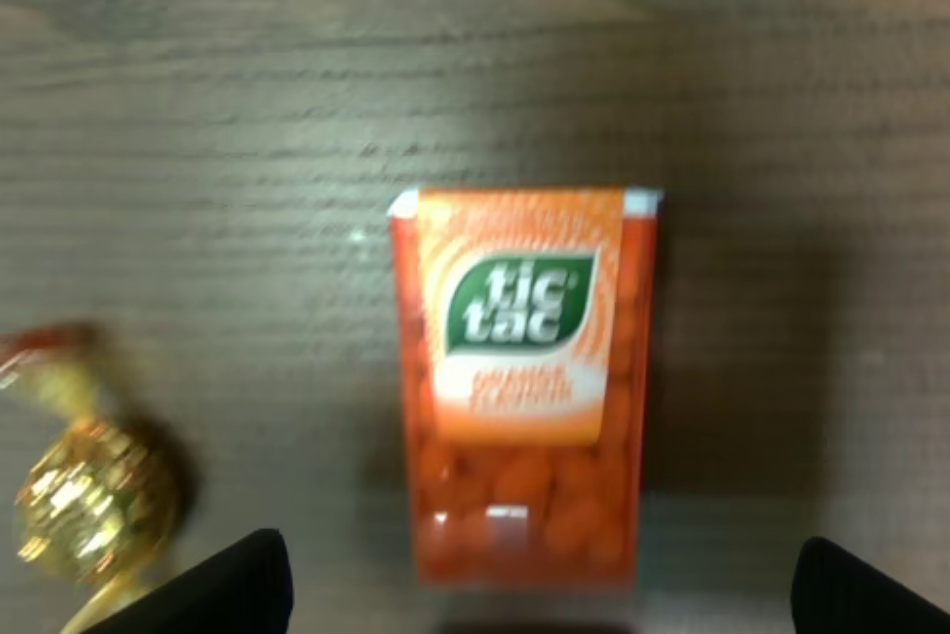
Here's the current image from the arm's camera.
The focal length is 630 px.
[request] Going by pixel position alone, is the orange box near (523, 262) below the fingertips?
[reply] no
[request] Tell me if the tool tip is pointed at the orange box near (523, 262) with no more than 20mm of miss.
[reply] no
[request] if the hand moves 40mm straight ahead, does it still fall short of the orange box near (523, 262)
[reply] no
